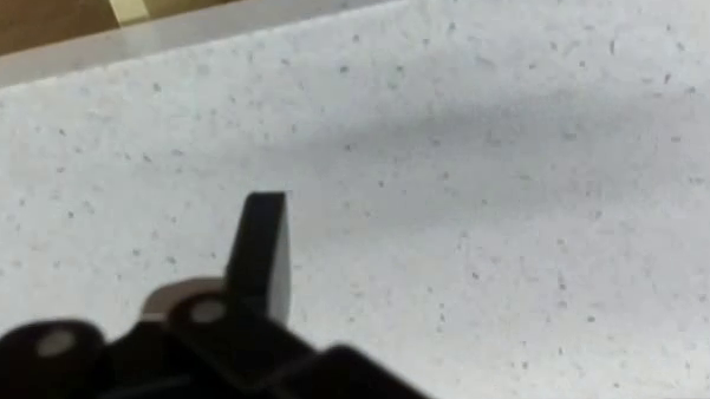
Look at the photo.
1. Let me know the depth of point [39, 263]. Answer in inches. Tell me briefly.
The range from the camera to point [39, 263] is 12 in.
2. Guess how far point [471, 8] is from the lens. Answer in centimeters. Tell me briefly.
Measured from the camera, point [471, 8] is 24 cm away.
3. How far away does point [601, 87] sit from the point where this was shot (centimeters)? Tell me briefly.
Along the camera's viewing axis, point [601, 87] is 25 cm out.
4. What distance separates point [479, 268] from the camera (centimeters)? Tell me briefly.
Looking through the camera, point [479, 268] is about 29 cm away.
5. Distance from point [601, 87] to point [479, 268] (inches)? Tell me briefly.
In the real scene, point [479, 268] and point [601, 87] are separated by 3 in, point to point.
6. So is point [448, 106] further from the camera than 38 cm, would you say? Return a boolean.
False
